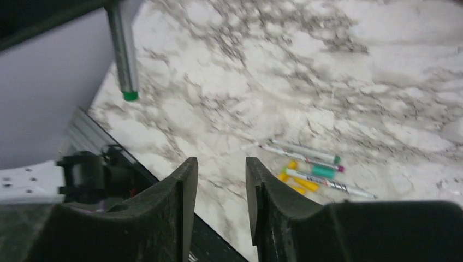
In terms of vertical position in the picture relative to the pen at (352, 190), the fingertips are further up.
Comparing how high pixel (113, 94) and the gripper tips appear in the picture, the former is higher.
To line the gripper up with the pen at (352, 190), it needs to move 17.7 centimetres right.
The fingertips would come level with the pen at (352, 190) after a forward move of 6.6 centimetres.
